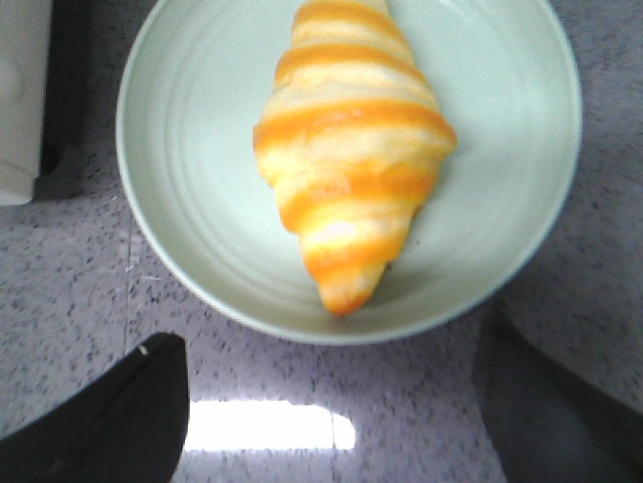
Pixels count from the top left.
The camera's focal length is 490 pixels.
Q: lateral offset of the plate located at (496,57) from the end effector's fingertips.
right 7.7 cm

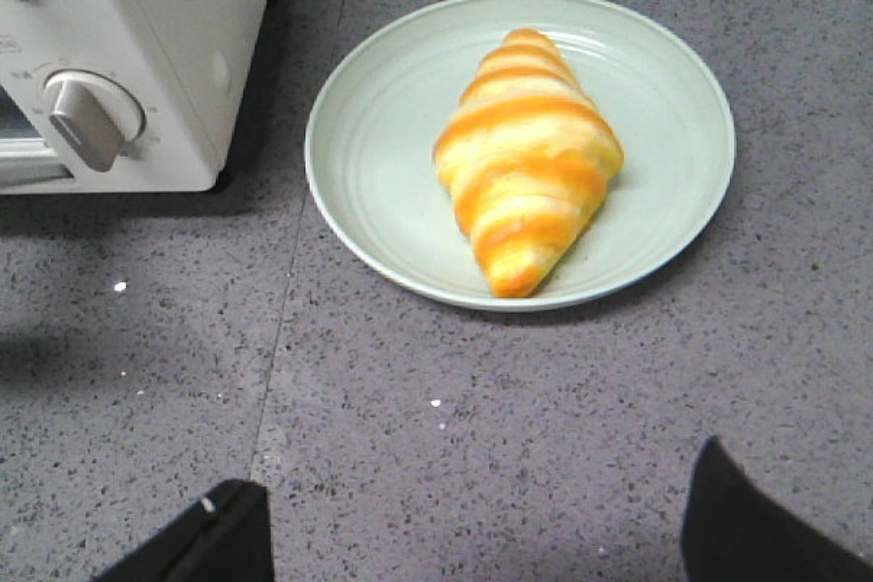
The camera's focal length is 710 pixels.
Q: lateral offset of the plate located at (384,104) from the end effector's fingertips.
left 4.4 cm

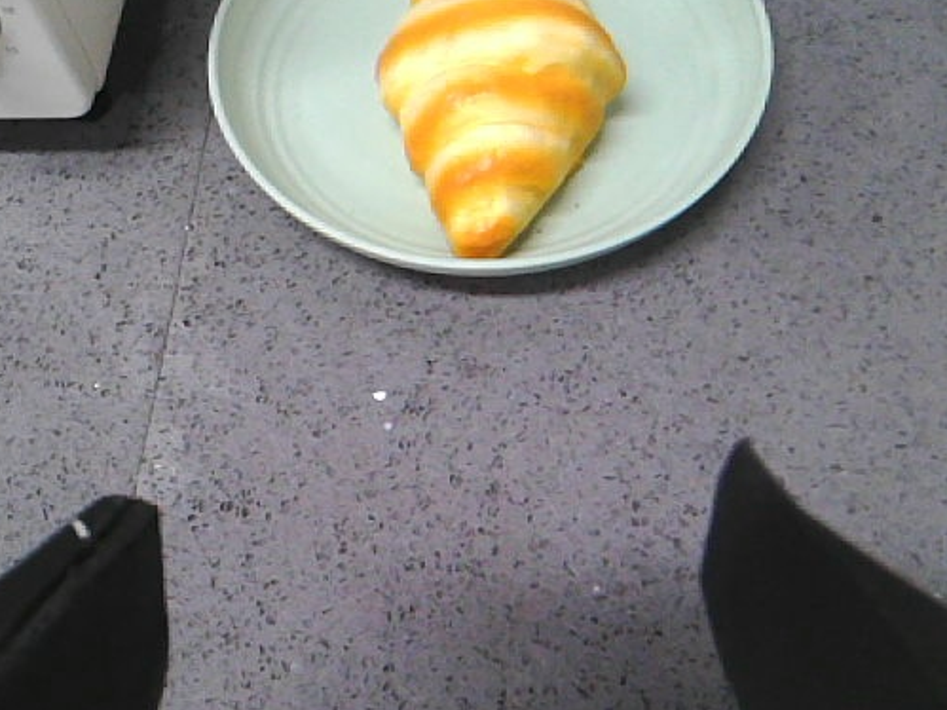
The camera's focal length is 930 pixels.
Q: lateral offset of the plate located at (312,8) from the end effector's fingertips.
left 4.4 cm

